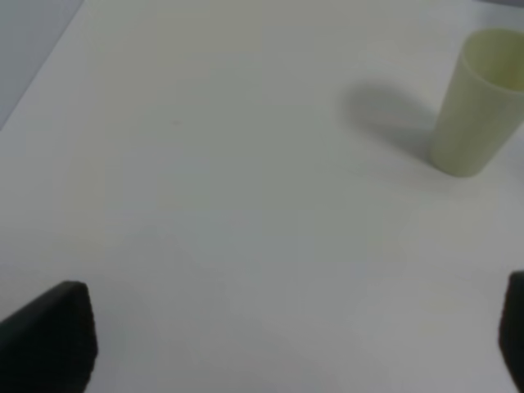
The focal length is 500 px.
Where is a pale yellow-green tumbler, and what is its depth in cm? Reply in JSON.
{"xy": [480, 103], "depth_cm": 37.7}
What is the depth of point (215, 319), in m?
0.358
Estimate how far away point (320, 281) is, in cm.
38.2
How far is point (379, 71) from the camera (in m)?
0.556
